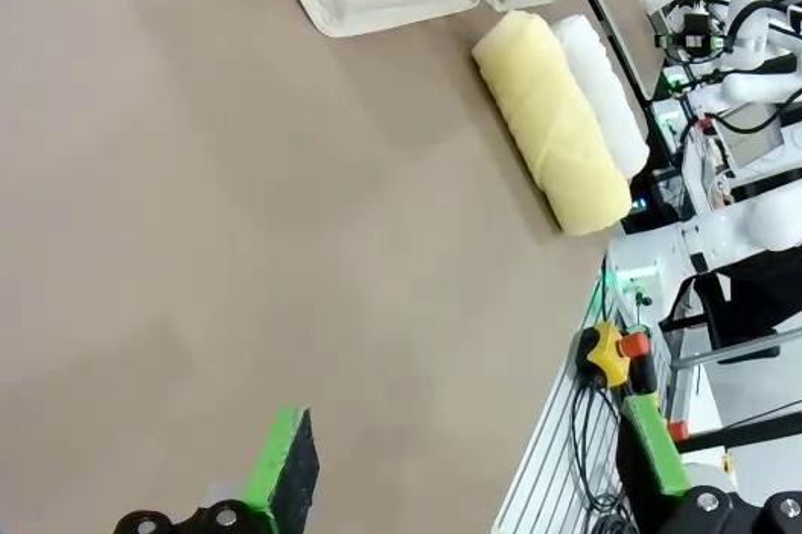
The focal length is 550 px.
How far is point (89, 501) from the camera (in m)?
0.157
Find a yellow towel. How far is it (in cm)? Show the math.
Pixel: (554, 117)
Endpoints: (500, 20), (605, 228)
Span in pixels = √((605 − 500)² + (228 − 20)²) = 233 px
Actual span ≈ 21.9 cm
Depth = focal length × actual span ÷ span in pixels = 550 × 21.9 ÷ 233 = 51.7 cm
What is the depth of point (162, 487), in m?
0.183
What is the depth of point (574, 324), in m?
0.518
